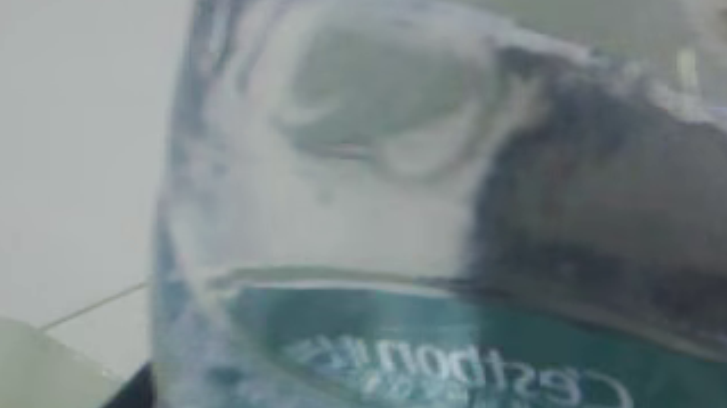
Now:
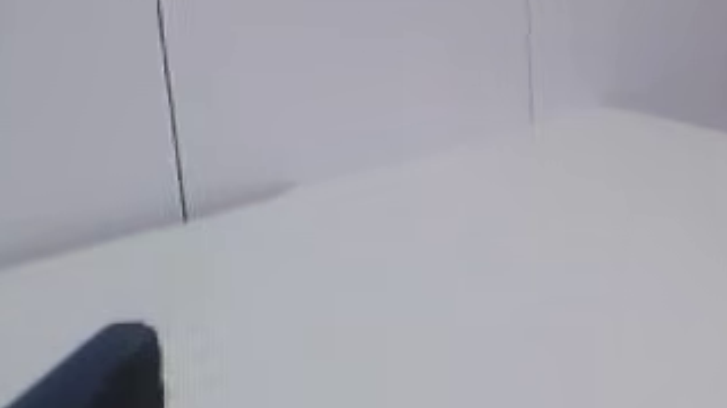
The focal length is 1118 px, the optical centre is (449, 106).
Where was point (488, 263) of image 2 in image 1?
out of view
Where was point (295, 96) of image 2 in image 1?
out of view
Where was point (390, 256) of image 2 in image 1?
out of view
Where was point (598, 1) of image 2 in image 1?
out of view
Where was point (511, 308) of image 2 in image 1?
[172, 13]
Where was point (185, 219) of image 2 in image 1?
out of view
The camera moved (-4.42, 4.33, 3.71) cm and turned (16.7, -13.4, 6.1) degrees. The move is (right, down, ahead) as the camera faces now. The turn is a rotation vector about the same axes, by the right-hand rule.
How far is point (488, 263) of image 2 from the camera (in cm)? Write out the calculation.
Match in image 1: out of view, so can't triangulate
Depth ≈ 86.5 cm
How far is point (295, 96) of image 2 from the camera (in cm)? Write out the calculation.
Match in image 1: out of view, so can't triangulate
Depth ≈ 104.7 cm
